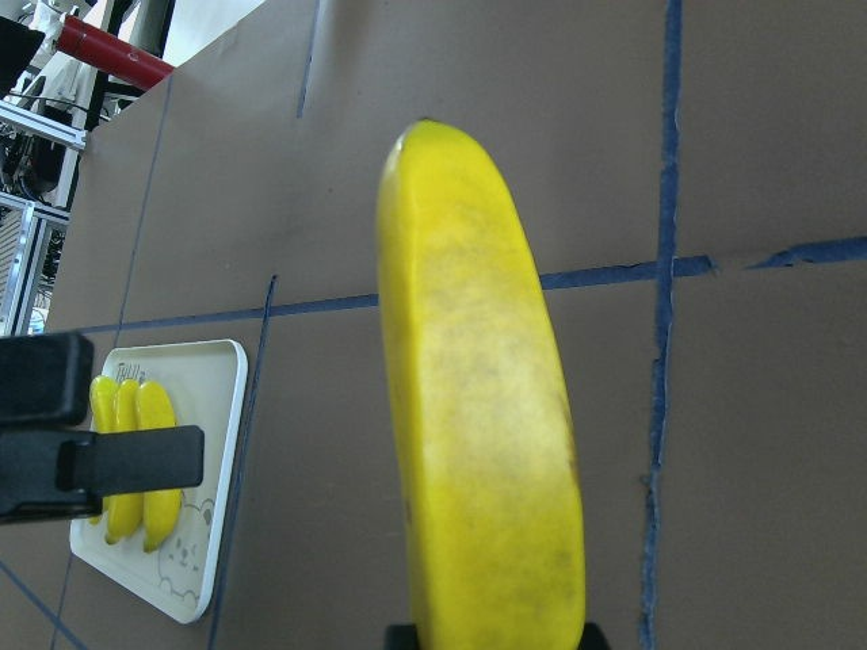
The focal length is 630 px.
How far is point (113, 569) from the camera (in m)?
0.722
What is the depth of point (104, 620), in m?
0.716
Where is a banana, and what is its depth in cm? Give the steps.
Location: (477, 386)
Opposite edges: (390, 396), (563, 378)
Size in pixels = √((563 - 390)² + (396 - 378)²) = 174 px
Real size ≈ 3.3 cm
Depth = focal length × real size / size in pixels = 630 × 3.3 / 174 = 11.9 cm
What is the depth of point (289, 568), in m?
0.500
